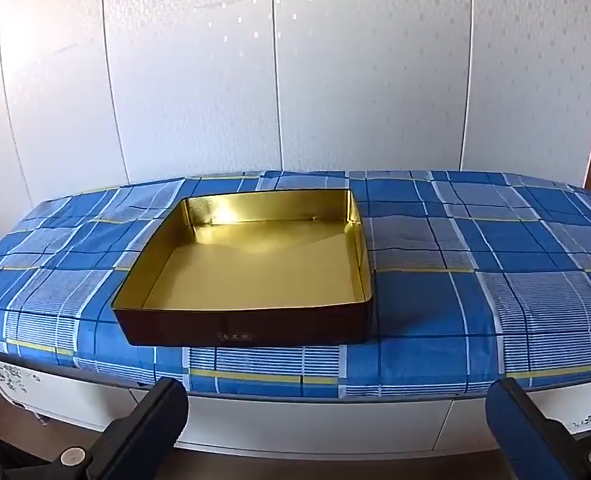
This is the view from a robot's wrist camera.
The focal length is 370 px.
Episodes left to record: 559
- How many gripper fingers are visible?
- There are two gripper fingers visible.
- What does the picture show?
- An open box with a shiny gold inside and dark outside sits on a blue checked cloth, with two dark gripper fingers in front.
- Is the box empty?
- Yes, the box is empty.
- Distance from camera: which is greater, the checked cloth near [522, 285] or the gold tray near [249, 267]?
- I think the gold tray.
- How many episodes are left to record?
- There are 559 episodes left to record.
